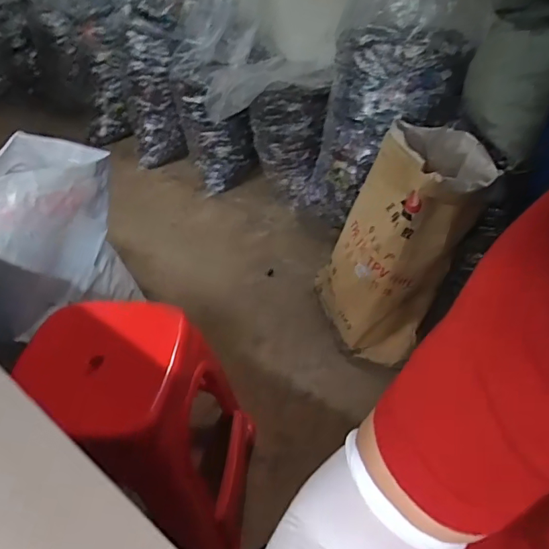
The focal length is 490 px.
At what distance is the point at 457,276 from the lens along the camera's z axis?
1399mm

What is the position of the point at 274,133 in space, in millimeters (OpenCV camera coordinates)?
(-1, -492, 1714)

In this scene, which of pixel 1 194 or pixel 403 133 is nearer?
pixel 1 194

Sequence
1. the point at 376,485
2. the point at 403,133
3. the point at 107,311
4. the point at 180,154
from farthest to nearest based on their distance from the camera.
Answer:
the point at 180,154
the point at 403,133
the point at 107,311
the point at 376,485

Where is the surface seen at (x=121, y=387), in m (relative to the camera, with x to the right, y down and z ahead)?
(-0.250, 0.185, 0.799)

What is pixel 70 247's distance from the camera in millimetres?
1064

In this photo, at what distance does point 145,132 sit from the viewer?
2139 mm

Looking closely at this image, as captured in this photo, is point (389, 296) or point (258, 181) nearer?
point (389, 296)

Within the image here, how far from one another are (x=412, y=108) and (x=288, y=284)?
2.109ft

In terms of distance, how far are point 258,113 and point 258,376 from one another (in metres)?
0.895

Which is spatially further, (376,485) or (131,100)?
(131,100)

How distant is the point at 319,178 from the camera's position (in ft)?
5.256

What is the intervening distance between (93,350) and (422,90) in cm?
109.1

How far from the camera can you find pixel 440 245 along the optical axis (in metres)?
1.135

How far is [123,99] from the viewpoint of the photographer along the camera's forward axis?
231.8cm

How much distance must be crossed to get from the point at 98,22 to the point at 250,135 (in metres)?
0.818

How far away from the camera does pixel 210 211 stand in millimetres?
1909

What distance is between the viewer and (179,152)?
215.1 cm

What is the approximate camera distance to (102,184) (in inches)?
42.13

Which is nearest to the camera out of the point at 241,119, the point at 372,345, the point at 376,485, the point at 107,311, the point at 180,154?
the point at 376,485

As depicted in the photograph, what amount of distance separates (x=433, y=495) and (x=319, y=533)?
83 mm

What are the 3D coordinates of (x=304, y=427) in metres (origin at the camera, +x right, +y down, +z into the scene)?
(0.077, 0.395, 1.262)

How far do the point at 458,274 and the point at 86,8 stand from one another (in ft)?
6.117
